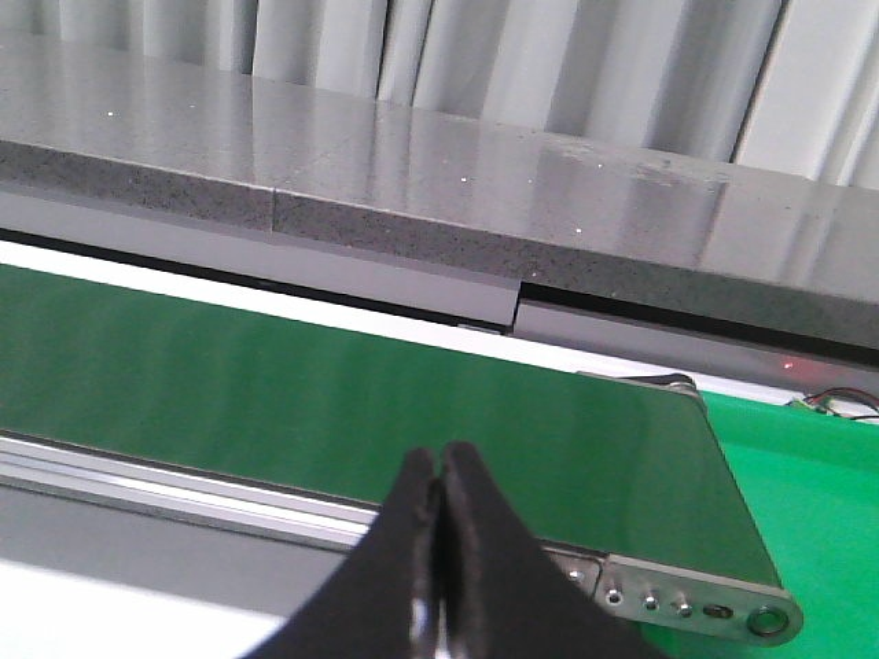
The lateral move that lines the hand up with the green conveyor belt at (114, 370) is 16.3 centimetres left.
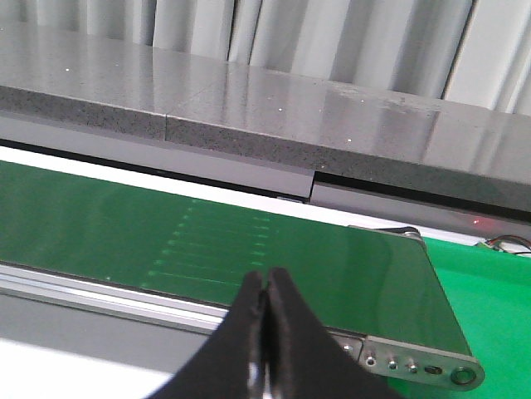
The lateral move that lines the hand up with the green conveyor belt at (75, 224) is 15.9 centimetres left.
